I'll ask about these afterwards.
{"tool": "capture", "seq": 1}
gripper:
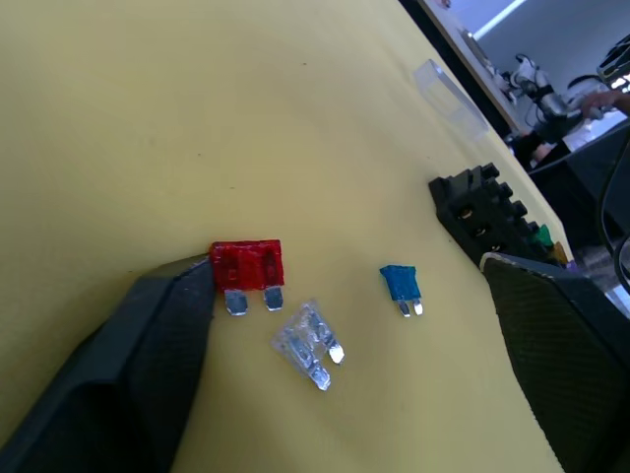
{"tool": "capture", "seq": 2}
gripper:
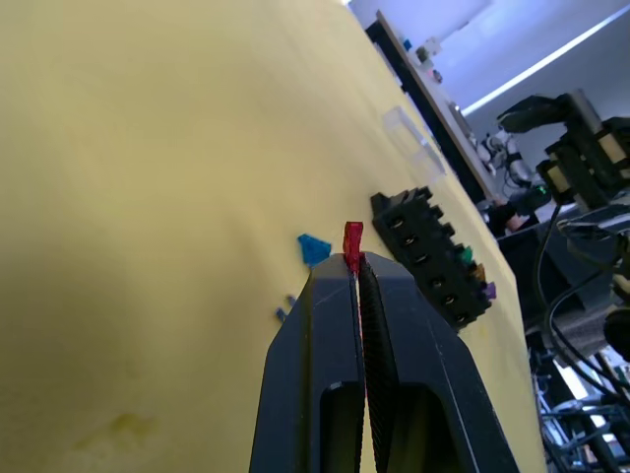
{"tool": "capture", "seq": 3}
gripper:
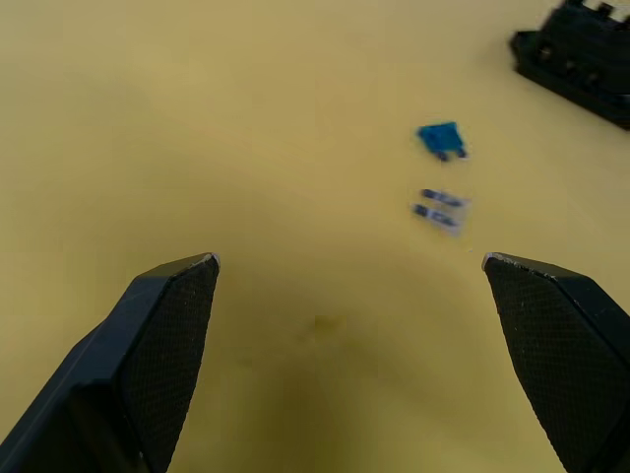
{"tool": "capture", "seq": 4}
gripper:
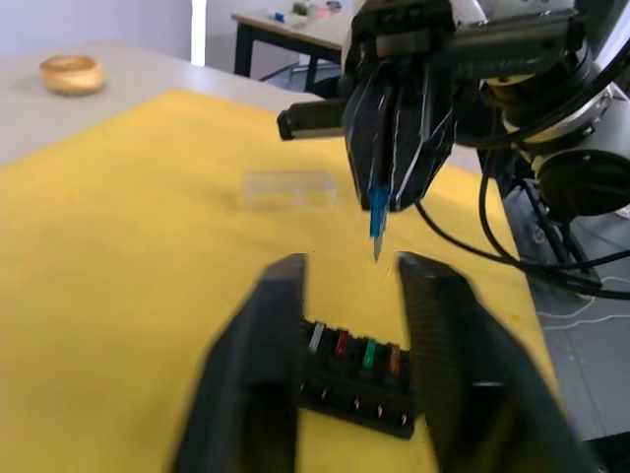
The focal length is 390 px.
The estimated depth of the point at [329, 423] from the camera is 9.0 inches.
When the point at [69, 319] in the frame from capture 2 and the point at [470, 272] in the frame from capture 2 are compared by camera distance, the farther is the point at [470, 272] in the frame from capture 2.
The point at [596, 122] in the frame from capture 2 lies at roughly 10.8 inches from the camera.
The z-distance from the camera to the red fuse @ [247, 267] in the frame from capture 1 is 4.0 inches.
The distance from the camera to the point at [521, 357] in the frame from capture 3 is 3.4 inches.
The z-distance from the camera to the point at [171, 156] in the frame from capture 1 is 4.3 inches.
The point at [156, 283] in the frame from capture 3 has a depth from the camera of 2.9 inches.
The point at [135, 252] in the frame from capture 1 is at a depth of 3.5 inches.
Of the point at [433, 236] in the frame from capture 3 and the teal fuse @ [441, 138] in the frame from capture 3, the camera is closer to the point at [433, 236] in the frame from capture 3.
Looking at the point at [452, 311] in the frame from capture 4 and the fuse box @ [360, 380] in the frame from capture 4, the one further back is the fuse box @ [360, 380] in the frame from capture 4.
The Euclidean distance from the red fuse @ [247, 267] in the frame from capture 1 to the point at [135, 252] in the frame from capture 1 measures 1.1 inches.
